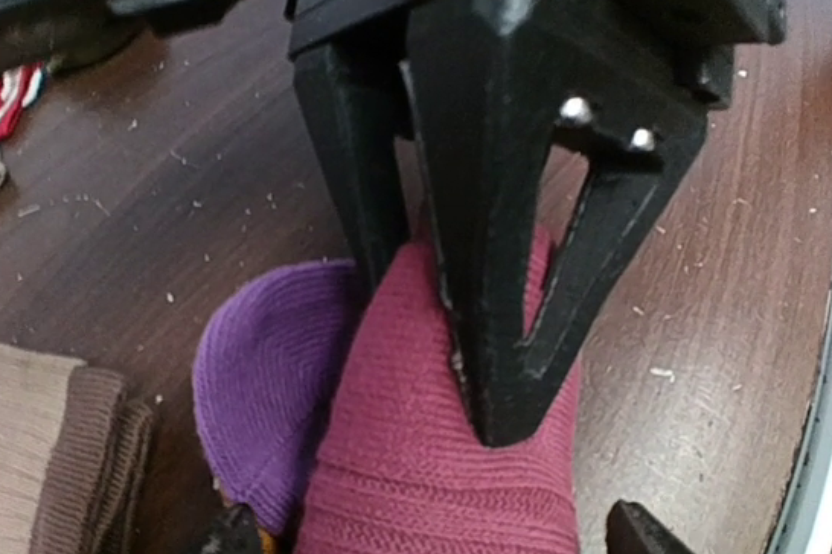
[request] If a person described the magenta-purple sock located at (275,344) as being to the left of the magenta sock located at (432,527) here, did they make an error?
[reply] no
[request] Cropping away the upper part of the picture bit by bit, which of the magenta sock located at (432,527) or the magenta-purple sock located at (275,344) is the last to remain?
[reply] the magenta sock
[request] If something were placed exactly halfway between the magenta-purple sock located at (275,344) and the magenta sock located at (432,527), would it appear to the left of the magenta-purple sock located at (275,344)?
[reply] no
